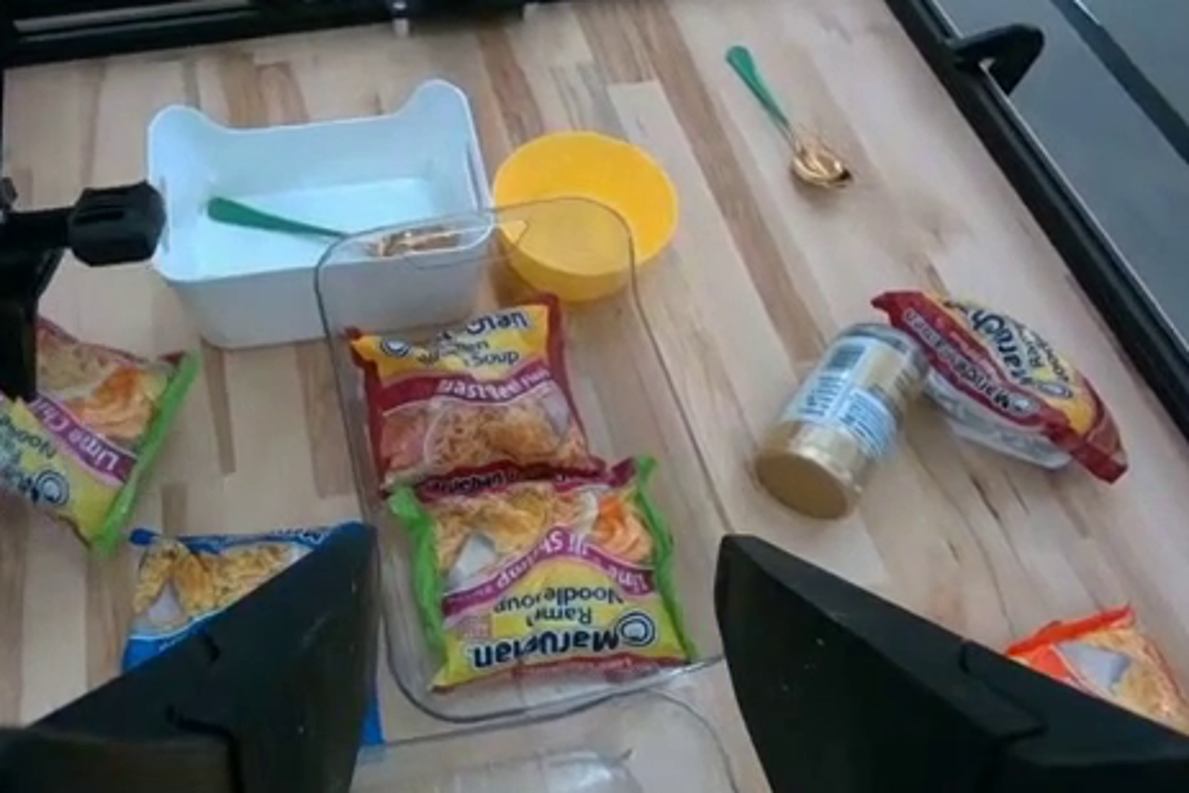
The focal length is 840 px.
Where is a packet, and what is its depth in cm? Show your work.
Pixel: (1020, 404)
Opposite edges: (977, 439), (1023, 328)
Span in pixels = sqrt((1023 - 977)^2 + (439 - 328)^2) = 120 px
Actual span: about 6.9 cm
Depth = focal length * actual span / span in pixels = 840 * 6.9 / 120 = 48.3 cm
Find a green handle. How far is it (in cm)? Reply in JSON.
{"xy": [227, 211], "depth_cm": 56.4}
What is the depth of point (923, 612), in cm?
46.4
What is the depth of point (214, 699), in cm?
6.3
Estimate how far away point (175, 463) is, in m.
0.489
